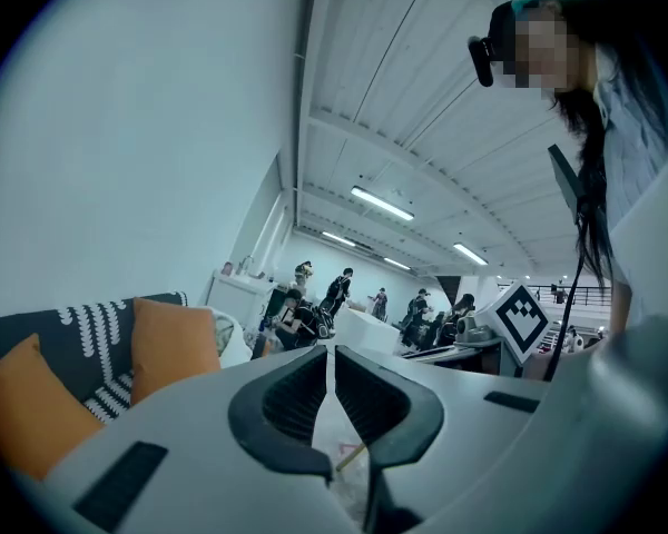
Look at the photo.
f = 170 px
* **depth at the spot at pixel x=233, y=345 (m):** 0.76
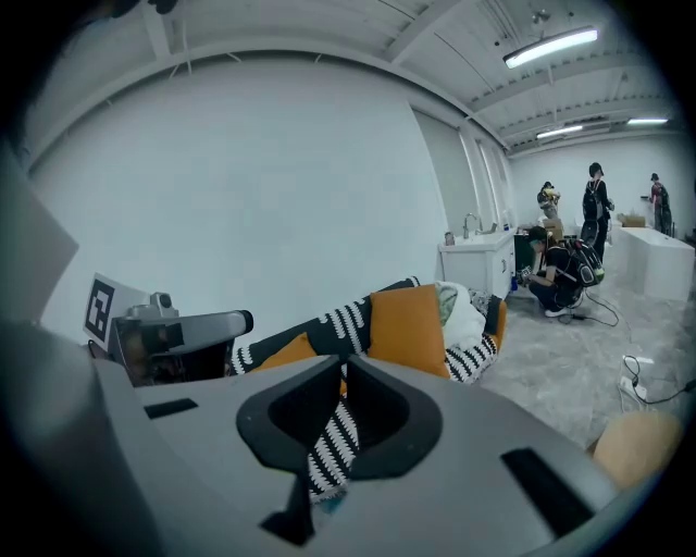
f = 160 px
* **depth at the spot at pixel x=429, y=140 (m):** 1.64
